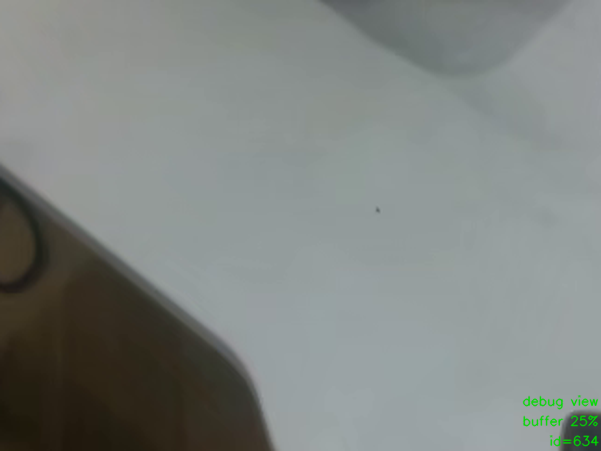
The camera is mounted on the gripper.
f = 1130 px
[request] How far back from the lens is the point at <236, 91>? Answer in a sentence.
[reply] I'd estimate 19.1 inches.
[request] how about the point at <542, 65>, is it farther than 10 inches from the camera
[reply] yep
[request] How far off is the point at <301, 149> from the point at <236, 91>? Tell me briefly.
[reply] Roughly 1.5 inches in a straight line.
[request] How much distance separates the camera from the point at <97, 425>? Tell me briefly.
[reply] 49.4 inches.
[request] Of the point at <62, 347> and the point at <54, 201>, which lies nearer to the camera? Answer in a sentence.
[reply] It looks like the point at <54, 201> is nearer.
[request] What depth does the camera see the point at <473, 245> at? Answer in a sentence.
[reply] I'd estimate 18.0 inches.
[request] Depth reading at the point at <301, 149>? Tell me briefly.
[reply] Maybe 18.6 inches.
